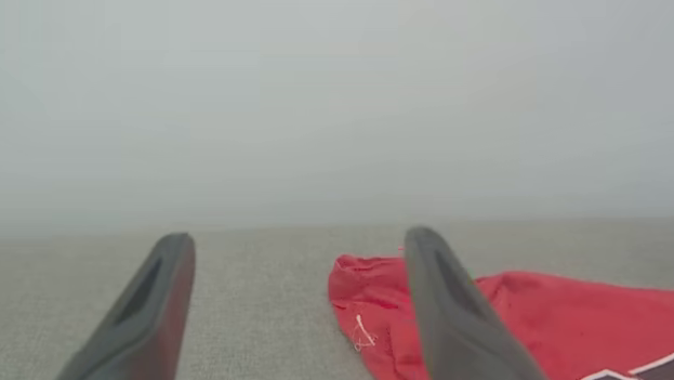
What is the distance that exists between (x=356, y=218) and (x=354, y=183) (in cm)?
4.5

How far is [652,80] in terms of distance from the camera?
2.013 feet

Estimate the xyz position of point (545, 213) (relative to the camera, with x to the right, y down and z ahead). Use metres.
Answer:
(0.262, 0.030, 0.674)

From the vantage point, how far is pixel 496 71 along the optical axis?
0.571 metres

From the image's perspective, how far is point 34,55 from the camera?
48.3cm

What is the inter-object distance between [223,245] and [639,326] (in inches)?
11.65

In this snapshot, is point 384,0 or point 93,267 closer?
point 93,267

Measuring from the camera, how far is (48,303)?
337 millimetres

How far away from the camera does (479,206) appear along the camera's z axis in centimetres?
64.9

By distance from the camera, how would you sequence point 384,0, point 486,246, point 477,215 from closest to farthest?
point 486,246 < point 384,0 < point 477,215

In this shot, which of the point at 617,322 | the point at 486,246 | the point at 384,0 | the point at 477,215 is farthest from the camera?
the point at 477,215

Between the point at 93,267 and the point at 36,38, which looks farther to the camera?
the point at 36,38

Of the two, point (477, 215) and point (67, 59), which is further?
point (477, 215)

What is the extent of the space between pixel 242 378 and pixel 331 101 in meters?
0.333

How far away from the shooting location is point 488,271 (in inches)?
15.50

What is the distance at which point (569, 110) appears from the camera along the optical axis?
0.610 meters

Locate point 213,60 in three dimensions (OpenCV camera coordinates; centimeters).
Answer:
(-11.9, -12.5, 51.3)

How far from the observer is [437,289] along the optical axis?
87mm

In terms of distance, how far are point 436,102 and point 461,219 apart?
0.158 metres

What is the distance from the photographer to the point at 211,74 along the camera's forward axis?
519mm

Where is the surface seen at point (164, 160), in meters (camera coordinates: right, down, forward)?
(-0.180, -0.030, 0.552)

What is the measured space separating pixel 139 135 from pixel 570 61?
0.462 meters

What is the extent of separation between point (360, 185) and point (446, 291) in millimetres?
520
